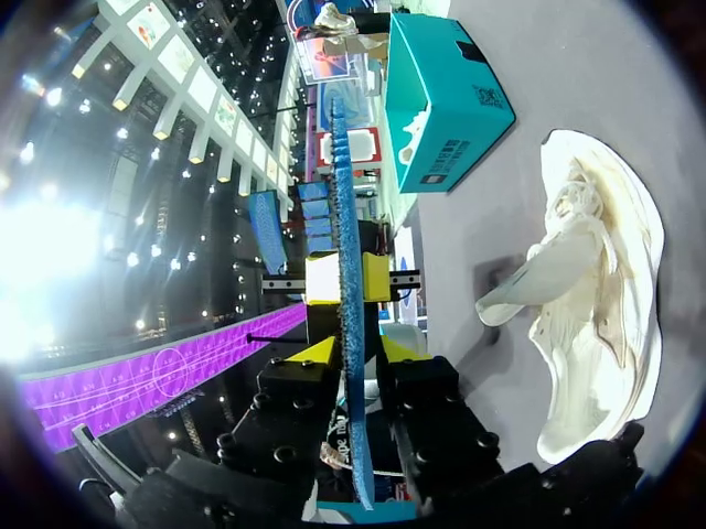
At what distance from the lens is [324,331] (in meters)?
0.199

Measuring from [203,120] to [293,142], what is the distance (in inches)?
153.96

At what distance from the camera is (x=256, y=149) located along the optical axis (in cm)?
721.6

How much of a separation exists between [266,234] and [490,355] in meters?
7.798

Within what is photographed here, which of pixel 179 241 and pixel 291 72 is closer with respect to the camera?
pixel 179 241

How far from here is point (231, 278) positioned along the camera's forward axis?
6559 mm

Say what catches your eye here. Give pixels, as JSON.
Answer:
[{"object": "insole", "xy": [344, 198]}]

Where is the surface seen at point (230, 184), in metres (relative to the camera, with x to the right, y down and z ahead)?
(-4.113, -2.215, 6.527)

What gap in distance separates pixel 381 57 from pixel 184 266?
20.986 ft

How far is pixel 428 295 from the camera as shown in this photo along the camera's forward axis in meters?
0.903

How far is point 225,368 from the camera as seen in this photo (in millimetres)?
5552

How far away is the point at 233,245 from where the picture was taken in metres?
6.710

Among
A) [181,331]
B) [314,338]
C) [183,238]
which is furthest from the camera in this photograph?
[183,238]

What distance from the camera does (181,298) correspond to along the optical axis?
4.643 meters

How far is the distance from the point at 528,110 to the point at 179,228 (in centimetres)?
658.2

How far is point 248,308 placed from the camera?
285.22 inches

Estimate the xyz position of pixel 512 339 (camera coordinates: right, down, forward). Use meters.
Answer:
(0.262, 0.147, 0.314)

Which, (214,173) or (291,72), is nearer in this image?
(214,173)
